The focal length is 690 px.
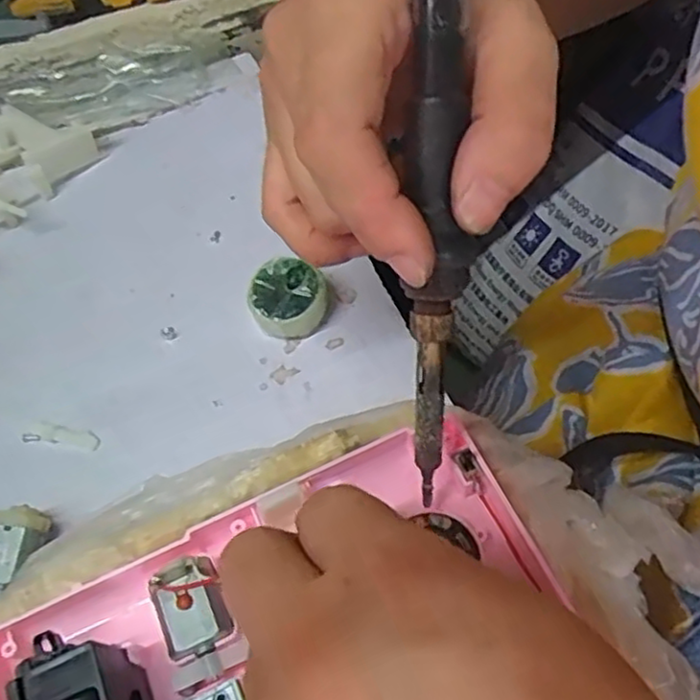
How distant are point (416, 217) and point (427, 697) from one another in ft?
0.355

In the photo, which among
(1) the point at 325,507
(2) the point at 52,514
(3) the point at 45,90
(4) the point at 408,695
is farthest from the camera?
(3) the point at 45,90

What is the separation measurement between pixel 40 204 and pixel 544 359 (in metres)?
0.272

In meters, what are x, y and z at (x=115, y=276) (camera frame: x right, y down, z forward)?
(-0.110, -0.034, 0.324)

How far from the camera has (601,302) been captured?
0.359 metres

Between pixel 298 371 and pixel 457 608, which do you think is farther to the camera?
pixel 298 371

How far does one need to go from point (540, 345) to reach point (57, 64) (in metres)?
0.307

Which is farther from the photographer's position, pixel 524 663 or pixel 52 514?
pixel 52 514

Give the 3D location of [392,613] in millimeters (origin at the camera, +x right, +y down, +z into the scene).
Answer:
(8, 50, 132)

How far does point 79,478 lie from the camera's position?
275 mm

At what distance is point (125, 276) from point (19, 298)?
0.050m

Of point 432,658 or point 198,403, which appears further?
point 198,403

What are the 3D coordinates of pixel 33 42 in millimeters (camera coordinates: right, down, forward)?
(-181, -175, 394)

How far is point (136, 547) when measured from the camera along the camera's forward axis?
21.6 centimetres

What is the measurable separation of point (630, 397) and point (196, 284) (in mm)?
203

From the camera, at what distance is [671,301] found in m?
0.289

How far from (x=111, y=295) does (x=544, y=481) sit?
0.208 m

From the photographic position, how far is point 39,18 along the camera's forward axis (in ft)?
1.337

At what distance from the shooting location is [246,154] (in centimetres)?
35.9

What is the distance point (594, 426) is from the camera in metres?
0.314

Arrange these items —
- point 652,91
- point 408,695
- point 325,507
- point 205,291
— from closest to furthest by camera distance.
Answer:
point 408,695 < point 325,507 < point 205,291 < point 652,91

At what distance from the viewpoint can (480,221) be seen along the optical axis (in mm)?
182

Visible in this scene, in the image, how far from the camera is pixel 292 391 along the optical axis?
0.951 ft
